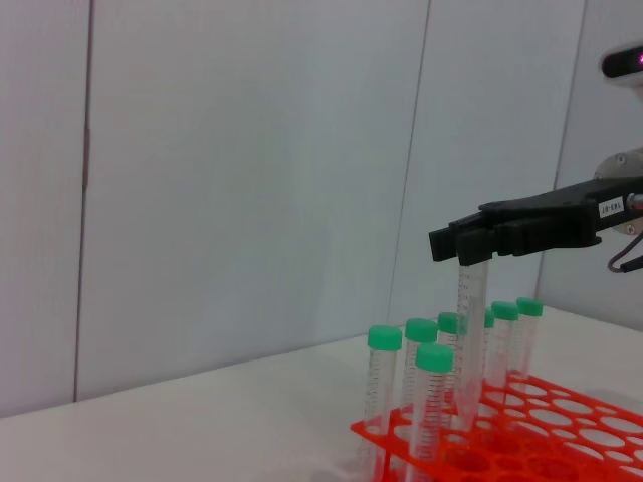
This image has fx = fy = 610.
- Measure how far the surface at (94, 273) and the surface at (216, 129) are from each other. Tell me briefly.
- The real-world distance between the surface at (94, 273) and the surface at (216, 129) is approximately 16.2 centimeters.
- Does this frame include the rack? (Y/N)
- Y
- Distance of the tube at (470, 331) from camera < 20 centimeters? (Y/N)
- N
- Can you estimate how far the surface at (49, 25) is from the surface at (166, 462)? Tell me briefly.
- distance from the surface at (166, 462) to the surface at (49, 25) is roughly 31.7 centimeters
